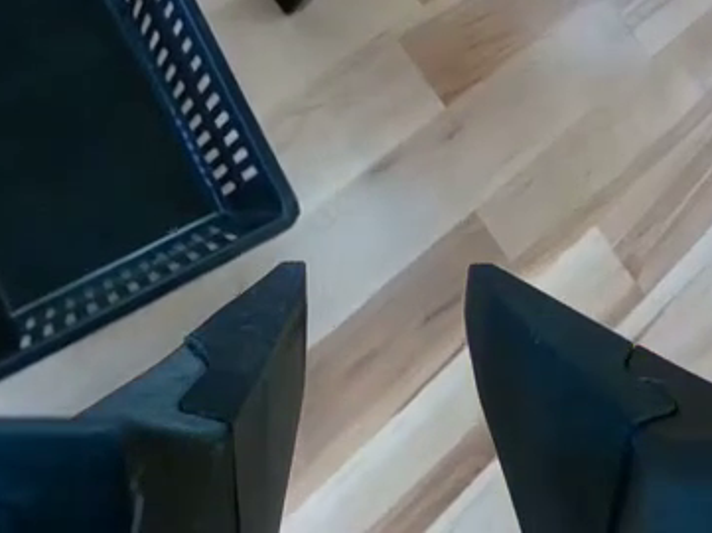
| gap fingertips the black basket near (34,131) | 7.1 inches |
